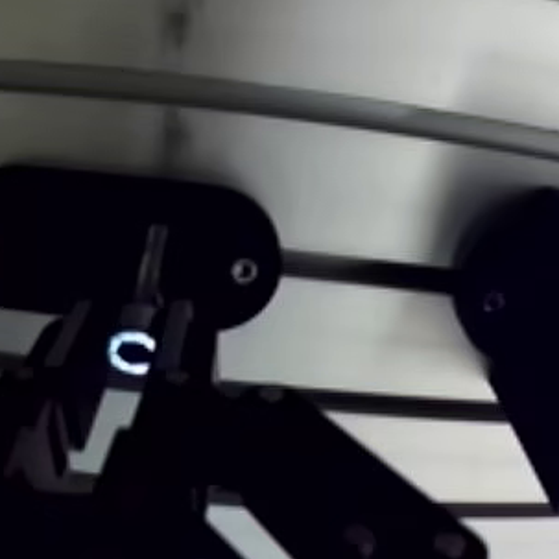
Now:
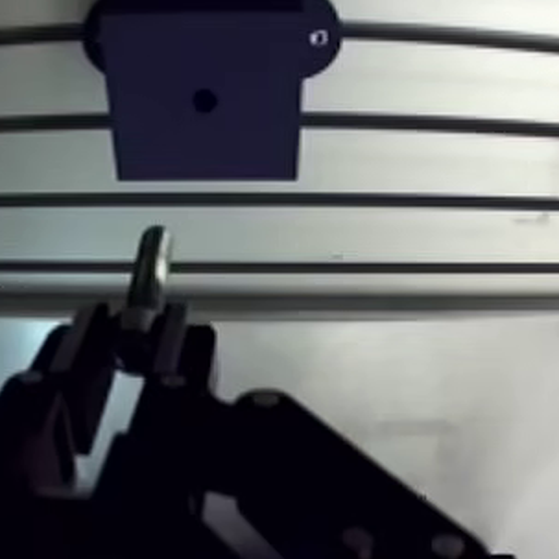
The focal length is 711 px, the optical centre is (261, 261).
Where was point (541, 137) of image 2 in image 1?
out of view
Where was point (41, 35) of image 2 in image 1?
[386, 276]
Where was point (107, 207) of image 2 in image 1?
hidden
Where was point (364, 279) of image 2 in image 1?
out of view
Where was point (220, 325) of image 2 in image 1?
out of view
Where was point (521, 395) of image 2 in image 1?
out of view
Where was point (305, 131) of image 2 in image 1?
out of view
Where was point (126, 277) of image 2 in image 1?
out of view
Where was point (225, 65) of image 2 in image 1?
out of view
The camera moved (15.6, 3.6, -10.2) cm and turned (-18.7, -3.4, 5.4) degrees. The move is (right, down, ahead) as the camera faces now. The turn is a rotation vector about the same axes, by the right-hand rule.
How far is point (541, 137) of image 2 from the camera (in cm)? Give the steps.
In image 1: out of view, so can't triangulate
Depth by eye ≈ 35.5 cm
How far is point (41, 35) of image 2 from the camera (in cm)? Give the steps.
In image 1: (386, 276)
Lens distortion: too large to triangulate
Depth by eye ≈ 32.0 cm
